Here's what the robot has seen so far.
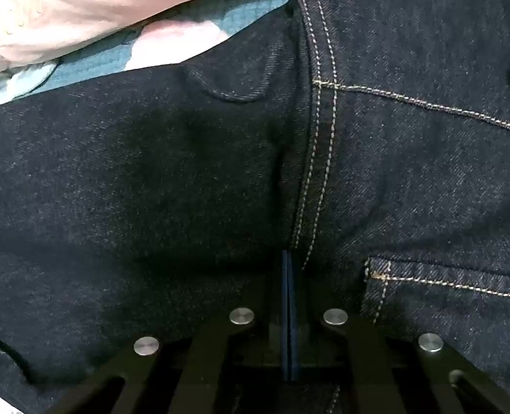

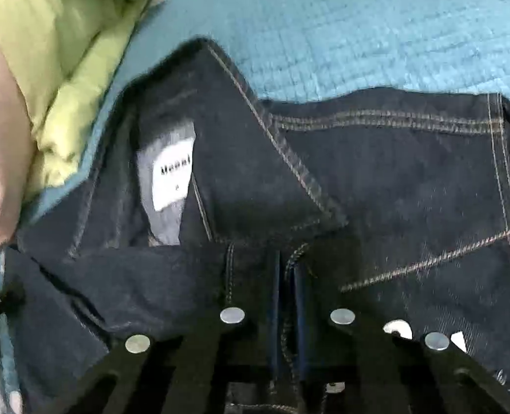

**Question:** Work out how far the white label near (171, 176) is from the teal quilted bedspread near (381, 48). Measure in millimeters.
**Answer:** 181

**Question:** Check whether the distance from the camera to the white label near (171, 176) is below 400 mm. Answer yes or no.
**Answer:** yes

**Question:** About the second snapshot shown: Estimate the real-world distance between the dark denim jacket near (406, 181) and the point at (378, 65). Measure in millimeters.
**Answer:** 95

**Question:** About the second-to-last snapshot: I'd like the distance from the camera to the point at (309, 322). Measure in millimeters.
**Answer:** 83

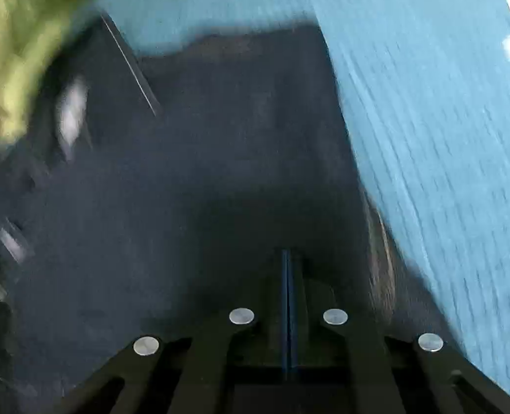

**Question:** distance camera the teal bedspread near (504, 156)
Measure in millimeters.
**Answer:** 123

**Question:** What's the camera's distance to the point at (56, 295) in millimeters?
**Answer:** 196

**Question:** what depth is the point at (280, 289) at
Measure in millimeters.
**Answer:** 97

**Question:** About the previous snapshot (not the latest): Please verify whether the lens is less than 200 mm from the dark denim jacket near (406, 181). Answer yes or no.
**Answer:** yes

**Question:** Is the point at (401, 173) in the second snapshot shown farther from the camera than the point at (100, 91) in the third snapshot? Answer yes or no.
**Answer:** no

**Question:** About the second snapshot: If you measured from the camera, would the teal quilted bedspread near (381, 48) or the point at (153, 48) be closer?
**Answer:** teal quilted bedspread near (381, 48)

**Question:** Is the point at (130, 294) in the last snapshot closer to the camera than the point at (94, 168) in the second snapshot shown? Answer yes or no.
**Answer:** yes

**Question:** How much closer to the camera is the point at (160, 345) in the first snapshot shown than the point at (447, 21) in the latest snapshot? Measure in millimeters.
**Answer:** 82

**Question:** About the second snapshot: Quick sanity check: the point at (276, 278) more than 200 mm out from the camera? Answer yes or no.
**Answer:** no

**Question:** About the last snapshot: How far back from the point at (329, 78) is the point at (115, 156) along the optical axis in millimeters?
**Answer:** 28

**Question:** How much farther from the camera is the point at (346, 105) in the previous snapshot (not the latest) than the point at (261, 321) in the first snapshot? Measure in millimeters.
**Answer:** 89

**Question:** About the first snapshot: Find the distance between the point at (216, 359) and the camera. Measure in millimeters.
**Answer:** 68

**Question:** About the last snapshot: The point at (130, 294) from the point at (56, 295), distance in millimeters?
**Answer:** 87

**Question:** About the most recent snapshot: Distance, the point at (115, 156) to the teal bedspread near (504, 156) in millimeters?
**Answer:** 246

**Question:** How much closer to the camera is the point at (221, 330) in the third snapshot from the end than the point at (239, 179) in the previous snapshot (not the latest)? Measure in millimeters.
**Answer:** 99

